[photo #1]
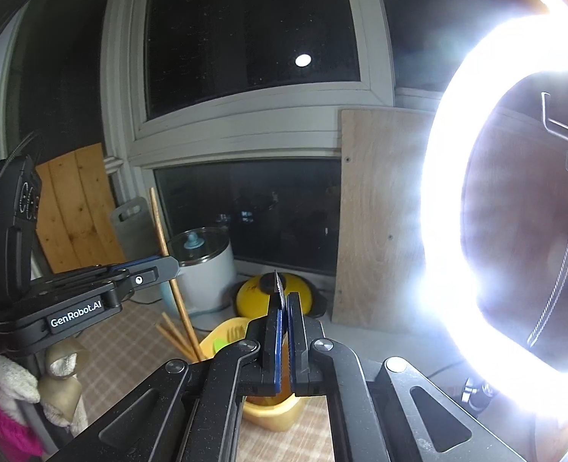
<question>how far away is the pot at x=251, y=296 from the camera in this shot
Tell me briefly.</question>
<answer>413 millimetres or so.</answer>
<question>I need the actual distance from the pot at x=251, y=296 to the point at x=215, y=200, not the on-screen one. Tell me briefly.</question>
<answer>roughly 312 millimetres</answer>
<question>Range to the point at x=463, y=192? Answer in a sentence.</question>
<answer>Its depth is about 115 millimetres.</answer>
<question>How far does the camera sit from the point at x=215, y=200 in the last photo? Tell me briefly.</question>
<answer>Estimated at 613 millimetres.</answer>
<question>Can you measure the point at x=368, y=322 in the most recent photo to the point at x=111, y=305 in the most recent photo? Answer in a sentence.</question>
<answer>They're about 447 millimetres apart.</answer>
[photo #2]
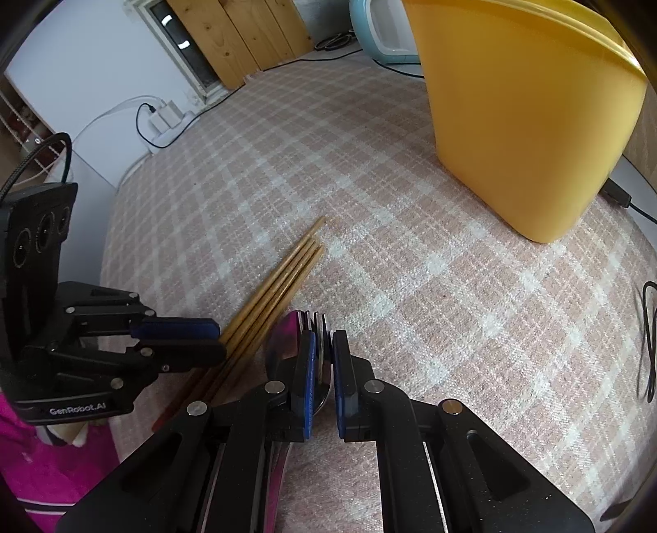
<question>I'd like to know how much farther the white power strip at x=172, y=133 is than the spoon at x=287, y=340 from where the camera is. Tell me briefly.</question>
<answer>Close to 272 millimetres.</answer>
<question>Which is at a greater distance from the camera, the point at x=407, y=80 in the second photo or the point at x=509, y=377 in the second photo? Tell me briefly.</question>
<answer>The point at x=407, y=80 in the second photo.</answer>
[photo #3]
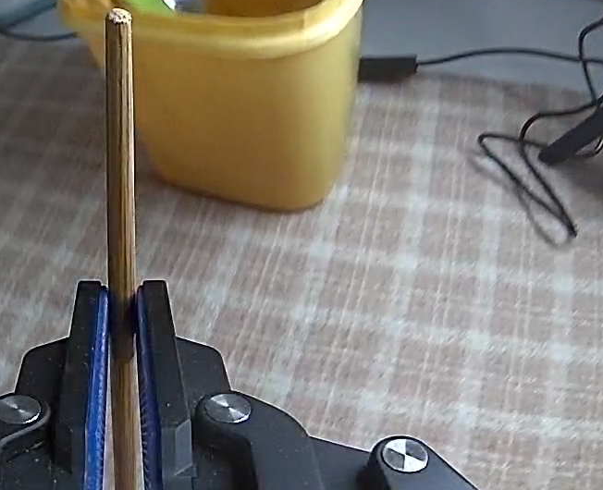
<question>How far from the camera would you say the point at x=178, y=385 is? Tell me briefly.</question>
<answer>91 millimetres from the camera.</answer>
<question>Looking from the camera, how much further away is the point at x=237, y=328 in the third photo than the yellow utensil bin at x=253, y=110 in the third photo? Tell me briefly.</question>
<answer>By about 41 millimetres.</answer>
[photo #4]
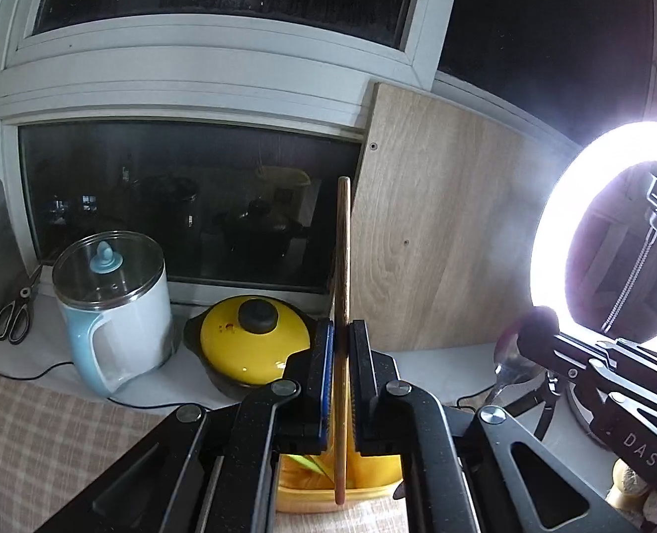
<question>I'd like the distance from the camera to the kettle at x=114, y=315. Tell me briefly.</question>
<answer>Depth: 278 millimetres.</answer>
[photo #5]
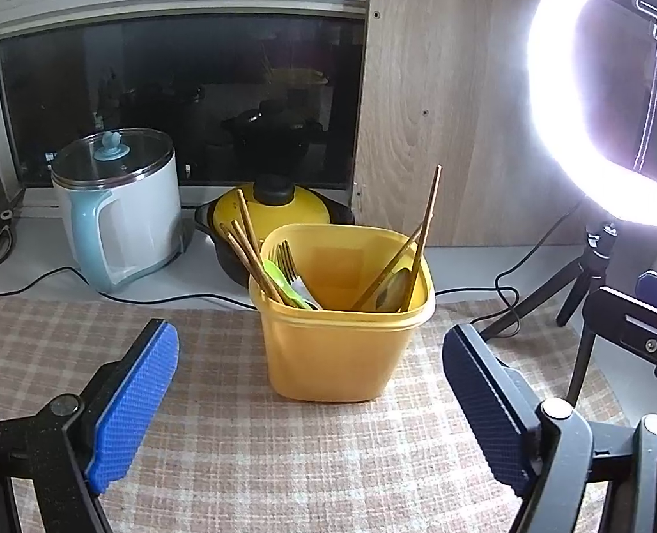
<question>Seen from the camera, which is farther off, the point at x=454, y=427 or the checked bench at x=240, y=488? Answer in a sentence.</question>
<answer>The point at x=454, y=427 sits farther back.</answer>
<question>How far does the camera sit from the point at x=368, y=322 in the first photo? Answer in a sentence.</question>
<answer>That's 424 millimetres.</answer>
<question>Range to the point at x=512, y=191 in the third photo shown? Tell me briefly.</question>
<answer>About 327 millimetres from the camera.</answer>
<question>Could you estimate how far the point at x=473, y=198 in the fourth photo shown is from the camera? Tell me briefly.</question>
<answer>About 413 millimetres.</answer>
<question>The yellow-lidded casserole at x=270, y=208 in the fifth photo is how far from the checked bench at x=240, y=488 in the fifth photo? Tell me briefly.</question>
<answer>About 301 millimetres.</answer>
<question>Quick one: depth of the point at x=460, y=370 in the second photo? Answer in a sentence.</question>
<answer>That's 108 millimetres.</answer>
